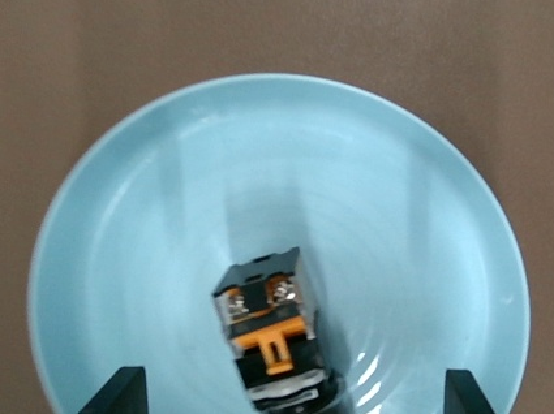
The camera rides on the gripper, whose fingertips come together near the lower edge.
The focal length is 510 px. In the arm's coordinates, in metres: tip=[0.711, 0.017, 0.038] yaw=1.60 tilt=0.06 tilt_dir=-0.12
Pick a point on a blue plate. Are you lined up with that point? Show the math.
Blue plate: at (235, 168)
Where the gripper would land: (297, 383)
Offset right in the picture ≈ -0.024 m
Offset up in the picture ≈ 0.072 m
Picture right, in the arm's axes = (cos(yaw), sin(yaw)) = (cos(1.60), sin(1.60)) = (-0.029, 1.000)
Picture up, in the arm's axes = (-sin(yaw), cos(yaw)) = (-1.000, -0.029)
Move = offset right × picture right + offset up × picture up = -0.024 × (-0.029, 1.000) + 0.072 × (-1.000, -0.029) = (-0.071, -0.026) m
New position = tip + move = (0.711, 0.017) + (-0.071, -0.026) = (0.640, -0.009) m
Distance to move = √((-0.071)² + (-0.026)²) = 0.076 m
Lined up (within 0.02 m)? 0.076 ≥ 0.02, so no
